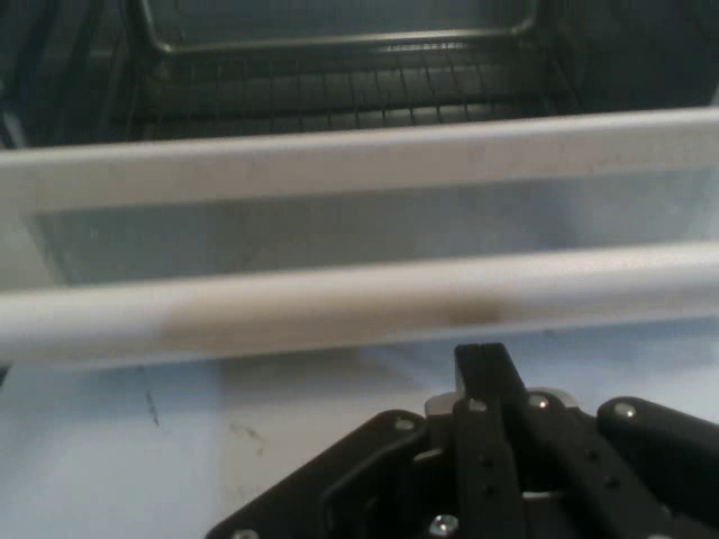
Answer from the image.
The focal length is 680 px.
Looking at point x=407, y=439 and point x=688, y=402, the one further back is point x=688, y=402.
The range from the camera to point x=236, y=502 is 15 inches.
The camera sees point x=418, y=394 at a depth of 17 inches.
The 3D distance between point x=688, y=402 and point x=418, y=394 comes to 7 inches.
Of the pair point x=465, y=413 and point x=611, y=498, the one farther out is point x=465, y=413.
Point x=403, y=422 has a depth from the camera of 5 inches.
